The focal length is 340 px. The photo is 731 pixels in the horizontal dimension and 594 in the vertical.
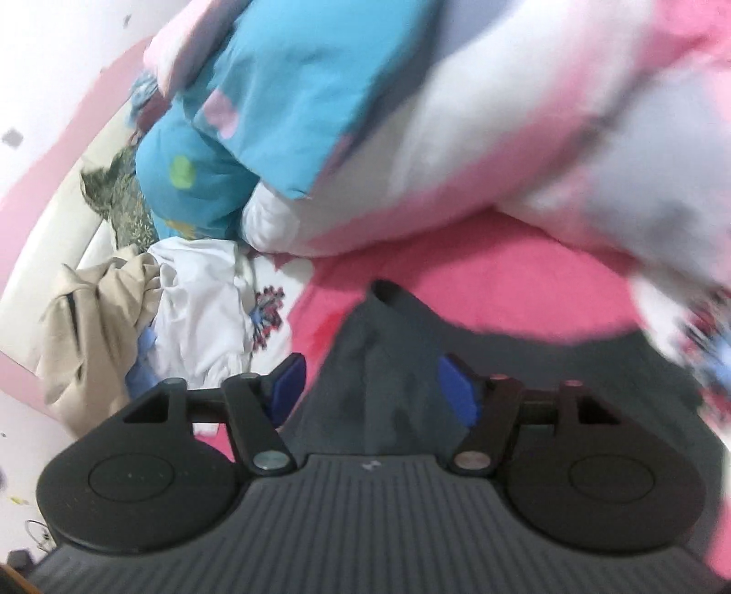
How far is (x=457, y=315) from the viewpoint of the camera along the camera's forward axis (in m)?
0.34

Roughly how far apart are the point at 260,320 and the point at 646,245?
0.49 metres

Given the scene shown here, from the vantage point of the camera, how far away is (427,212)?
0.30 meters

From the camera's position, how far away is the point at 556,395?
0.08m

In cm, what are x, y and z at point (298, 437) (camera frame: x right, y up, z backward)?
(-7.7, -16.9, -34.1)

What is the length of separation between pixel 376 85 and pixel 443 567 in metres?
0.23

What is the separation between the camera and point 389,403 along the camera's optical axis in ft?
0.97

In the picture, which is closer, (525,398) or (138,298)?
(525,398)

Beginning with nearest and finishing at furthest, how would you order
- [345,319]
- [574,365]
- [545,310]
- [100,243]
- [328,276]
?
1. [574,365]
2. [545,310]
3. [345,319]
4. [328,276]
5. [100,243]

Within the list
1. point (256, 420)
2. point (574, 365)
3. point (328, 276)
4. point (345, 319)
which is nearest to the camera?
point (256, 420)

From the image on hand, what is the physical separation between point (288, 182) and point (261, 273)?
343 mm

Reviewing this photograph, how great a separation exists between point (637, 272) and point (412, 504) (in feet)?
1.06

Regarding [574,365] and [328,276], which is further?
[328,276]

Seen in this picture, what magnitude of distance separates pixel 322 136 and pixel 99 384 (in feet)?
1.29

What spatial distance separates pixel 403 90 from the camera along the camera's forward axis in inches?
8.34

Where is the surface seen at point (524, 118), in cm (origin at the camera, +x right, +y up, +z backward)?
(11.0, 11.6, -20.1)

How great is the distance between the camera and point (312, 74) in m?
0.20

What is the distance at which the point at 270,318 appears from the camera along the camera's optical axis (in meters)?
0.49

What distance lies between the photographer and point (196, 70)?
0.28m

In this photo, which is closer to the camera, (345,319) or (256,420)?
(256,420)

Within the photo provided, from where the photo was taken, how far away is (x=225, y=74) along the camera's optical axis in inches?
10.11

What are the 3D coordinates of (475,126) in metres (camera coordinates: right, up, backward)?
(0.076, 0.110, -0.214)

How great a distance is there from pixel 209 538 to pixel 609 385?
10.66 inches
